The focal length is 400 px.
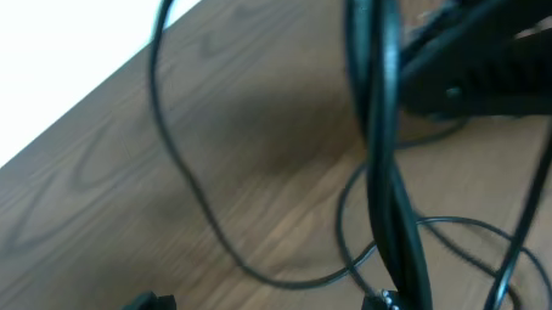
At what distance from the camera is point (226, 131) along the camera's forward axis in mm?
460

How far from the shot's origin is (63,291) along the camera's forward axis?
36.0cm

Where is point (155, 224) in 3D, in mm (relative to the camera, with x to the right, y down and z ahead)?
(-123, 70, 395)

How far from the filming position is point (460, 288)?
336mm

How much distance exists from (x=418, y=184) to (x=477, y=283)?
0.107m

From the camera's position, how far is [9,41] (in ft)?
1.366

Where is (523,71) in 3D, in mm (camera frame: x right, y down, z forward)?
(66, -22, 107)

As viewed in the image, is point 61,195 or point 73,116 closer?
point 61,195

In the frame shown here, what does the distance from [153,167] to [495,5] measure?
15.59 inches

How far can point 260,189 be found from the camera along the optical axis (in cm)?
41.1

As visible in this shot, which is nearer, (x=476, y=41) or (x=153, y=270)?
(x=476, y=41)

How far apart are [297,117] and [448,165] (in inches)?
6.77

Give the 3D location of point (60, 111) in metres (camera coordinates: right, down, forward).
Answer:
(-0.274, -0.055, 0.498)

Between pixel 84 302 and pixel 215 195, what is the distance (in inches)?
6.21

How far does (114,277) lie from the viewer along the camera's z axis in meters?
0.364

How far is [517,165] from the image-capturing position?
1.326ft

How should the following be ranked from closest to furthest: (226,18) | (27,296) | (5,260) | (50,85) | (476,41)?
(476,41), (27,296), (5,260), (50,85), (226,18)

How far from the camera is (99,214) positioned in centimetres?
40.7

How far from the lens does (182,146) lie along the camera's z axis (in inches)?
17.80

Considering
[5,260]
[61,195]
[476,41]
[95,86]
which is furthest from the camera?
[95,86]

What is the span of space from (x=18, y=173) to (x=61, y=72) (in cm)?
13.0

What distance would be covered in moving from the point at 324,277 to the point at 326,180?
0.340 feet

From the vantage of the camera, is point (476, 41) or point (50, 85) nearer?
point (476, 41)
